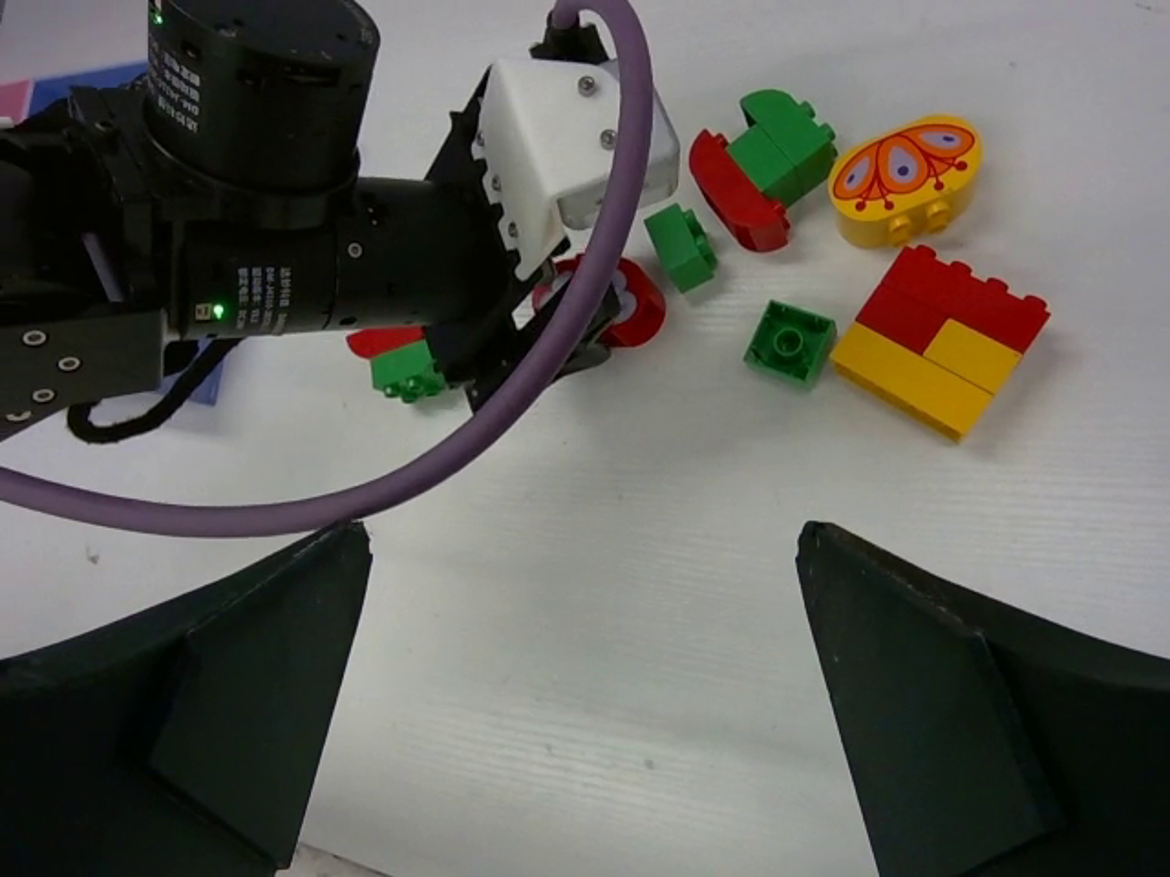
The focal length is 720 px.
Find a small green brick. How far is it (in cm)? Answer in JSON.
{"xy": [794, 338], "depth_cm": 33.3}
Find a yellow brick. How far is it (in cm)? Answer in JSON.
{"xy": [936, 397], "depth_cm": 29.1}
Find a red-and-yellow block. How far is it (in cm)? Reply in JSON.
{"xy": [940, 337], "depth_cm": 29.3}
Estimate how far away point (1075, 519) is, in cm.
29.0
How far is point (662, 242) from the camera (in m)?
0.351
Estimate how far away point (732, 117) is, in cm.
37.8
